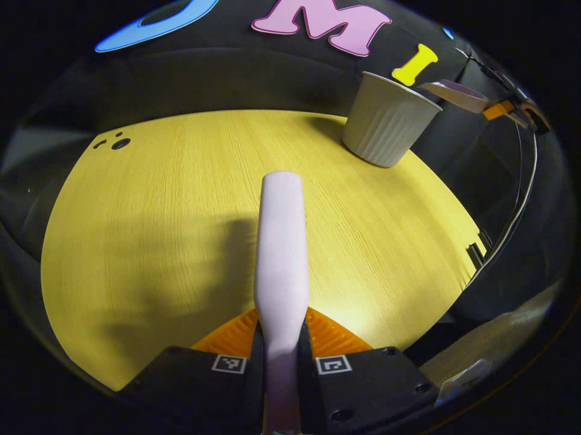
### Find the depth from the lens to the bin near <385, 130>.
approx. 14.0 inches

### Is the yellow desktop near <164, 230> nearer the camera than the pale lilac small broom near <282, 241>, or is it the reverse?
the pale lilac small broom

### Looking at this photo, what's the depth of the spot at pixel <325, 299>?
approx. 8.8 inches

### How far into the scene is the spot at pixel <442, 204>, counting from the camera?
approx. 17.5 inches

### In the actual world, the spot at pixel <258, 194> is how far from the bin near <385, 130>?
approx. 12.9 inches

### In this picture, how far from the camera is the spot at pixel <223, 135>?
approx. 15.1 inches

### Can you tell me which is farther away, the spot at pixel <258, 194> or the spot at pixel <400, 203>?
the spot at pixel <400, 203>

